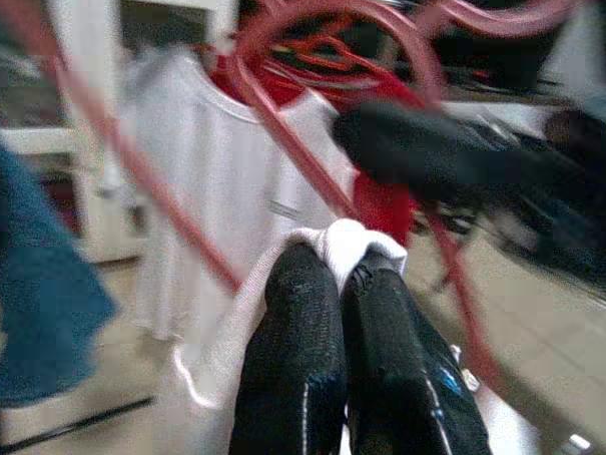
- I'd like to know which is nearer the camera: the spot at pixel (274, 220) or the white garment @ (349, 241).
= white garment @ (349, 241)
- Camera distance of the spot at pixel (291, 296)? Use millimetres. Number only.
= 70
